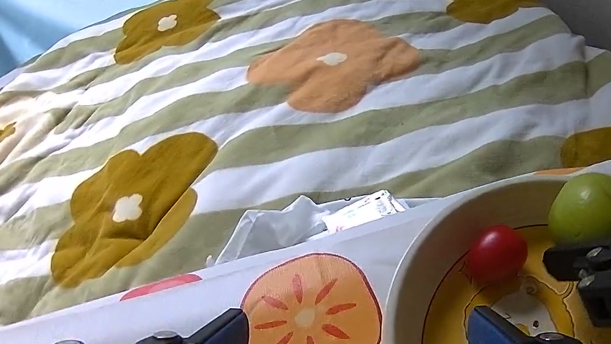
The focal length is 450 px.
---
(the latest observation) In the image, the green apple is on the right.
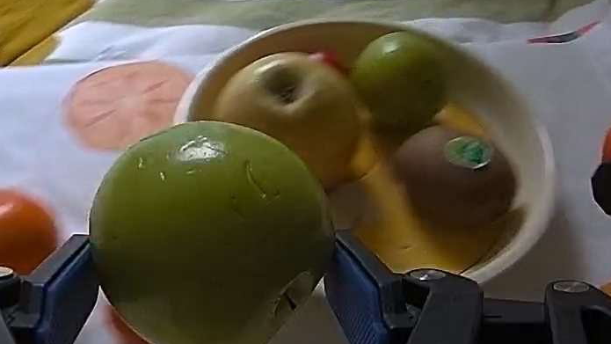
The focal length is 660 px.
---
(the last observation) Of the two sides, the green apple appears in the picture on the left.
